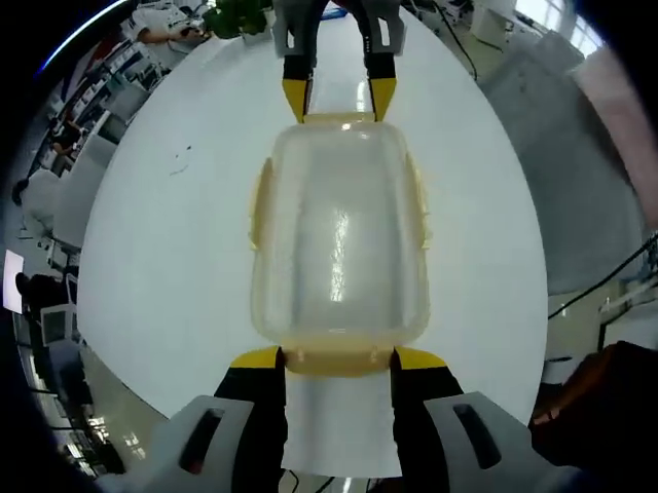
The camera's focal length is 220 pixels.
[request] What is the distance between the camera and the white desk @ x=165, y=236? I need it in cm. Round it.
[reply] 28 centimetres
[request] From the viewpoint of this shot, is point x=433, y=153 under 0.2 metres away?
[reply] no
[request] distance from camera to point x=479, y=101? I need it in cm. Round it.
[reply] 28 centimetres
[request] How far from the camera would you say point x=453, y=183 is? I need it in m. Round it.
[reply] 0.24 metres
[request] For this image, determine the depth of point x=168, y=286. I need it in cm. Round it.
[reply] 26 centimetres
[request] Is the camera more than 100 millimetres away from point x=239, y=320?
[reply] yes
